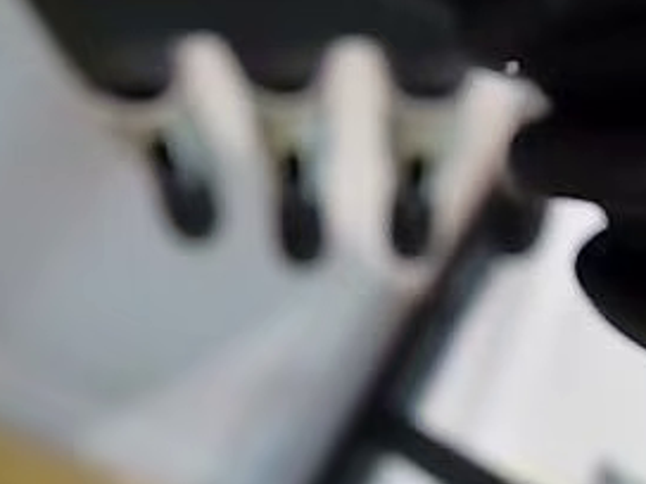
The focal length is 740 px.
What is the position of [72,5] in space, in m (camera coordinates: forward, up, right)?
(0.112, 0.031, -0.033)

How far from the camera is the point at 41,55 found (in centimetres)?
38.9

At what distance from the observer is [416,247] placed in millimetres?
196

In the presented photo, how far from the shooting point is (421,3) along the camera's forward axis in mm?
91

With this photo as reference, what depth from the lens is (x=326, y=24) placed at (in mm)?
106

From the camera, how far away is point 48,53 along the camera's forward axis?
390 mm

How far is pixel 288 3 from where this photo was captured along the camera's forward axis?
10.3 centimetres

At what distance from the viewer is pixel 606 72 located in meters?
0.073

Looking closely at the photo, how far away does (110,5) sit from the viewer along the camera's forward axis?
0.362 ft

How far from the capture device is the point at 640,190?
7.2cm
